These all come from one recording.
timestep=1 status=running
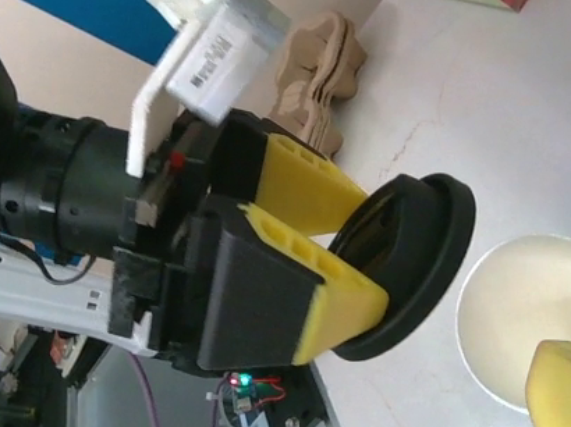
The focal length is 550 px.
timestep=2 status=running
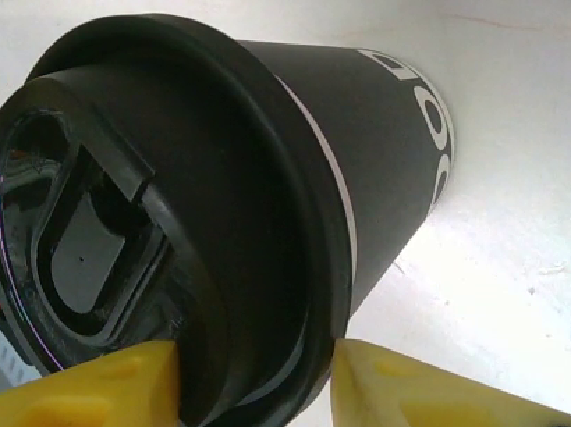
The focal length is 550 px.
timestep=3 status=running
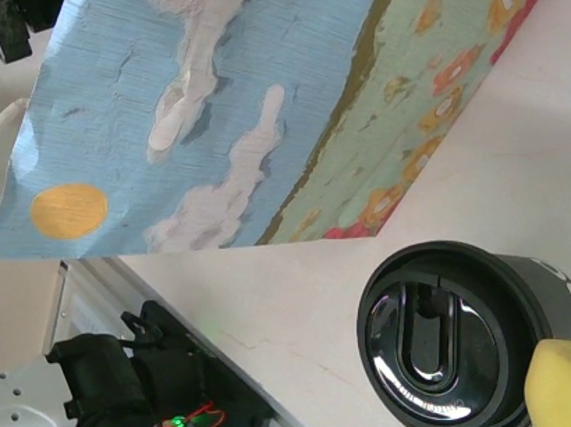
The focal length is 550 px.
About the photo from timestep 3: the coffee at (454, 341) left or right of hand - Right.
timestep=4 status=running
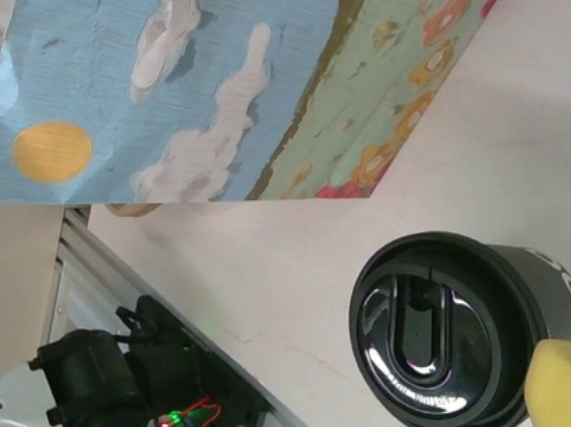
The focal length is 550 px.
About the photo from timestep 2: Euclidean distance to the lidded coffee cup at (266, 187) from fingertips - 1.2 inches.
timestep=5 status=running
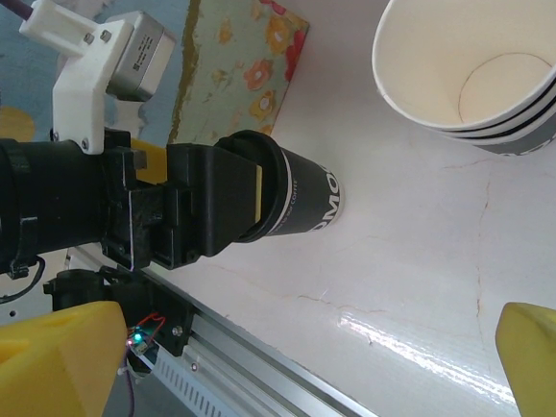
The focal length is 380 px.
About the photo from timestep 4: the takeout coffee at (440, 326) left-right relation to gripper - Right.
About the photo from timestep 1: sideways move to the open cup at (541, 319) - 6.8 inches to the right.
